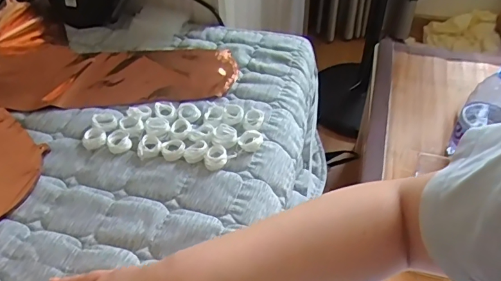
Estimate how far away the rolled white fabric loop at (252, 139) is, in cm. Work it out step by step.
Edge pixels: (237, 141), (263, 141)
Actual span ~ 3.2 cm
Span in the image = 263 - 237 = 26 px
Focal length ~ 430 px
Depth = focal length * actual span / span in the image = 430 * 3.2 / 26 = 52.9 cm
